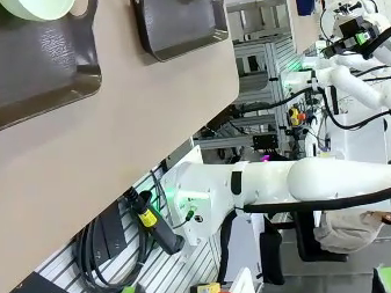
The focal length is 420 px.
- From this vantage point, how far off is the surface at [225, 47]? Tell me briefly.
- The surface at [225, 47] is at a depth of 1.037 m.
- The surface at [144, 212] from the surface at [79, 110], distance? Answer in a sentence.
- The actual distance between the surface at [144, 212] and the surface at [79, 110] is close to 0.374 m.
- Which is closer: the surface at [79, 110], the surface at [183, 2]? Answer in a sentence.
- Of the surface at [79, 110] and the surface at [183, 2], the one in front from the camera's view is the surface at [79, 110].
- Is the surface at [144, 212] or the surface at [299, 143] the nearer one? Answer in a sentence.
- Between the surface at [144, 212] and the surface at [299, 143], the one that comes first in depth is the surface at [144, 212].
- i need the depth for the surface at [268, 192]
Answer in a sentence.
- The surface at [268, 192] appears at a camera distance of 0.950 m.
